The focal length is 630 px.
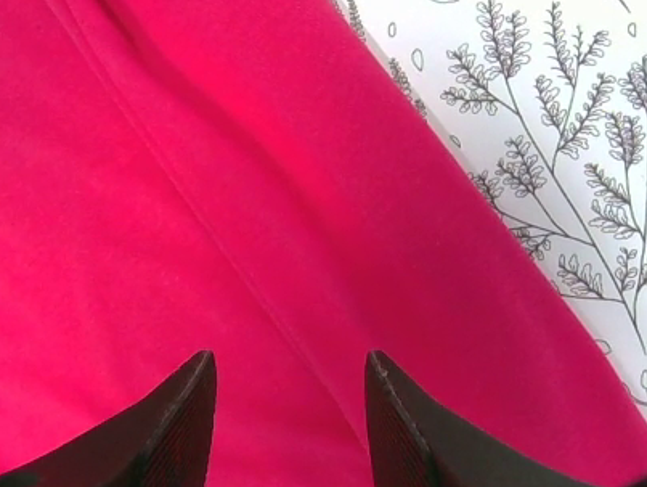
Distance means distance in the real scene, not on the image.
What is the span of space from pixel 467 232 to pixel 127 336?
0.136m

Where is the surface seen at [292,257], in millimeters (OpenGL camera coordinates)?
(-11, -5, -225)

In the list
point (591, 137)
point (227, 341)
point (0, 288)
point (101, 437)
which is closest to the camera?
point (101, 437)

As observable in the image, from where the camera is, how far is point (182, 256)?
0.236 meters

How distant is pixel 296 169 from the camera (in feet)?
0.728

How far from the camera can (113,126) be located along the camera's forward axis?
0.780 ft

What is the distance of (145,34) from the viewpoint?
22.9 centimetres

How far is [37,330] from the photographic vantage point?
9.98 inches

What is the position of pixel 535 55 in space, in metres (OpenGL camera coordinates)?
(0.066, 0.059, -0.205)

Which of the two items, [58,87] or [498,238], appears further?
[58,87]

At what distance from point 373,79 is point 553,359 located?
0.110 meters

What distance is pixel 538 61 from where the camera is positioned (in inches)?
8.05

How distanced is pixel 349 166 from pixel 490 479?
15.3cm

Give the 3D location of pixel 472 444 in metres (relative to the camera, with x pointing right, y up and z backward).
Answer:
(0.021, -0.029, -0.090)

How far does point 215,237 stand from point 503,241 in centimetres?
10.1

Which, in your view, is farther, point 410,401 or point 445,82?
point 445,82

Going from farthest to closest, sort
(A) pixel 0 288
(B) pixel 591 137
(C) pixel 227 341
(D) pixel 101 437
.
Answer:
(A) pixel 0 288, (C) pixel 227 341, (B) pixel 591 137, (D) pixel 101 437

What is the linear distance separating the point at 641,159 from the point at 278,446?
158 mm

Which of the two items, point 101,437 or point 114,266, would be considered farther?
point 114,266

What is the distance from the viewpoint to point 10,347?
25.8cm

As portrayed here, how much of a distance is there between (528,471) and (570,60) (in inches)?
6.24

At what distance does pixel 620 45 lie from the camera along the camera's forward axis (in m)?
0.199

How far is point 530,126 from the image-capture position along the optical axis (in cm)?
20.7
